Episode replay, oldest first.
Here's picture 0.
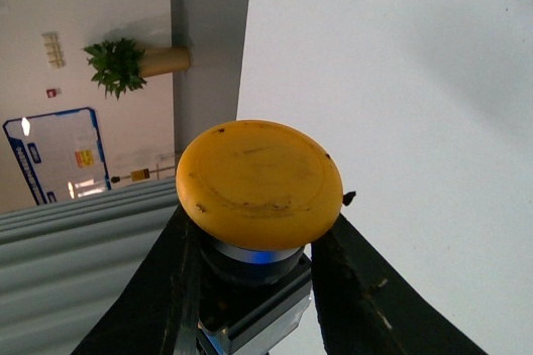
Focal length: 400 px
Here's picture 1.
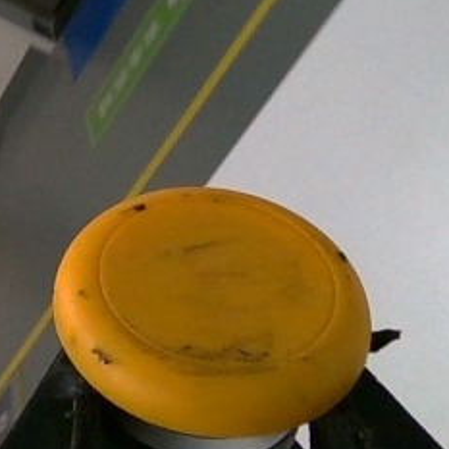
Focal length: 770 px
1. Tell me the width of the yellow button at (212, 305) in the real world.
1.4 inches.
